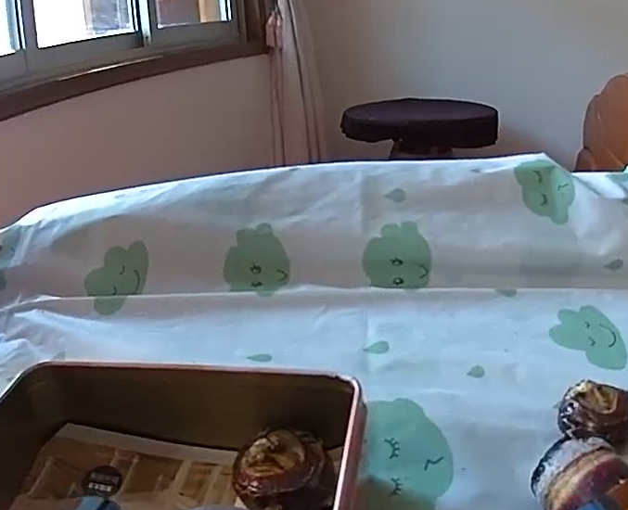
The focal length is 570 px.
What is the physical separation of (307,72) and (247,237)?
2068 mm

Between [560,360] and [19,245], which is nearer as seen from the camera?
[560,360]

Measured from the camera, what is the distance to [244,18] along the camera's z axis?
85.93 inches

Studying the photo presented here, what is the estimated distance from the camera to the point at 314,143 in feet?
7.892

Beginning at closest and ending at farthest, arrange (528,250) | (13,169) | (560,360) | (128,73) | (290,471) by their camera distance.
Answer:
(290,471)
(560,360)
(528,250)
(13,169)
(128,73)

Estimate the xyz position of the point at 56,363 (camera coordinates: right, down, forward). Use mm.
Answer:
(-114, 44, 227)

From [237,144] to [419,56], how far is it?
91.2 cm

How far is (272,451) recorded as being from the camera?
196 mm

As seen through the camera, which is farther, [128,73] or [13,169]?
[128,73]

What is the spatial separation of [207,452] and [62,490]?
6.8 centimetres

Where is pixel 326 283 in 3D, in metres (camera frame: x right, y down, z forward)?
(0.008, 0.018, 0.365)

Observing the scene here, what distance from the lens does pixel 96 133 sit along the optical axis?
1.465 m

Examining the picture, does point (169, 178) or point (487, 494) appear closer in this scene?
point (487, 494)

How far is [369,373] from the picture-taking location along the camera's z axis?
277 mm

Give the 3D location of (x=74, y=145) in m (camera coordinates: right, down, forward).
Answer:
(-0.631, -0.307, 1.396)

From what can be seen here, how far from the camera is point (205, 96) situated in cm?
193.6

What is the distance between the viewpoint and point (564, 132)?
2.292 m

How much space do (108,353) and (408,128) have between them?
1.798 m

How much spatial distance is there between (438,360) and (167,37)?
183.7cm

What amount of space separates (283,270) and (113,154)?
1.335 m

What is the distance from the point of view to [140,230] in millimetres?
389

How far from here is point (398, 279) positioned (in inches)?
14.29

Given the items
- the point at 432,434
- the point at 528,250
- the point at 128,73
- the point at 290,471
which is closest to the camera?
the point at 290,471
